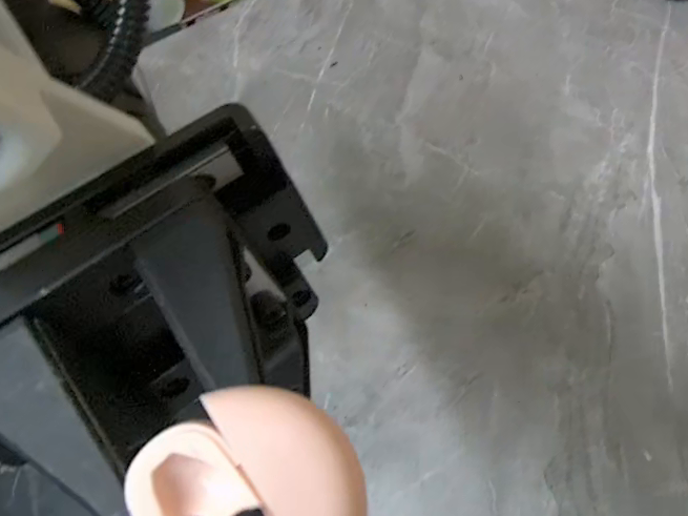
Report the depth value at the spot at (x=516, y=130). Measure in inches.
Estimated at 19.4 in.
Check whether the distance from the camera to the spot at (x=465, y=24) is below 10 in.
no
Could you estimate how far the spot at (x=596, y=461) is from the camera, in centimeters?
37.6 cm from the camera.
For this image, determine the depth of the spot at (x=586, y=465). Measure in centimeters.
The spot at (x=586, y=465) sits about 37.7 cm away.
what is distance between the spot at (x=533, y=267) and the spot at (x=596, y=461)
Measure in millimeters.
About 117 mm apart.
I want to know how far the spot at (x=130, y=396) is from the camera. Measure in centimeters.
22.3 cm from the camera.
